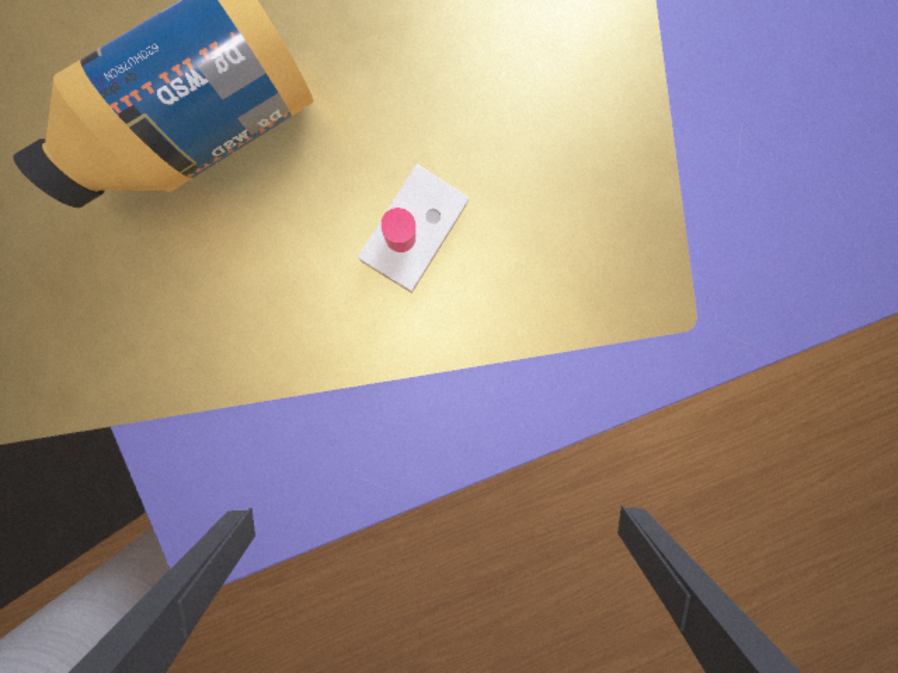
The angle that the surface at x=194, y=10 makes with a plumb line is 77°.
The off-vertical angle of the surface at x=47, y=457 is 0°.
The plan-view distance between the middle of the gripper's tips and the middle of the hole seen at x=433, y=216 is 12.1 cm.
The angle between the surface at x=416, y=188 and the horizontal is 0°.
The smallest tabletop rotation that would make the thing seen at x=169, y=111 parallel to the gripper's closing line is 35°.
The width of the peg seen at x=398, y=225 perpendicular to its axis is 1.9 cm.
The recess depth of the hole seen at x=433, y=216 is 0.4 cm.
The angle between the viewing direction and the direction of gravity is 5°.
